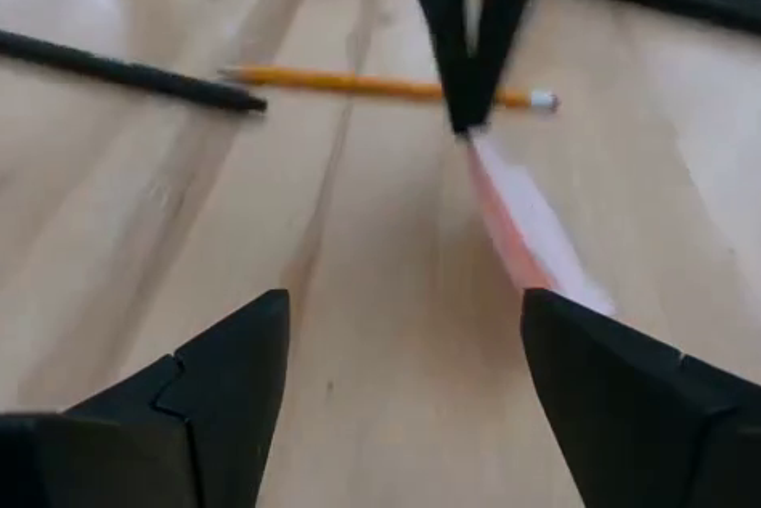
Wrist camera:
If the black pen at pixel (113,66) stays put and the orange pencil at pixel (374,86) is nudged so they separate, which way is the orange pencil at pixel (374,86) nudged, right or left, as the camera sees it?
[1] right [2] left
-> 1
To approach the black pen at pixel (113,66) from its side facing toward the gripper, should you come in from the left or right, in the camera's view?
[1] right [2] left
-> 1
